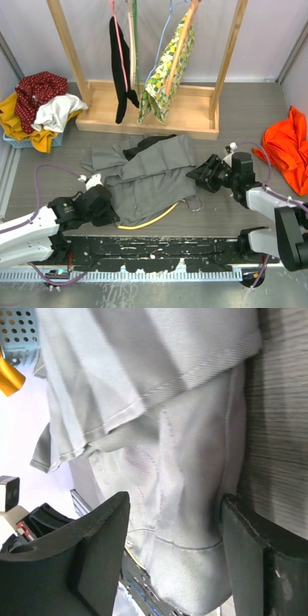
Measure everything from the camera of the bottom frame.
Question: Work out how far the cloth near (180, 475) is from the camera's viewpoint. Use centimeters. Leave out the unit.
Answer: 14.0

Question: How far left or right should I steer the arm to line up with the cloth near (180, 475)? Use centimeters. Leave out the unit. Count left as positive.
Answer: -0.4

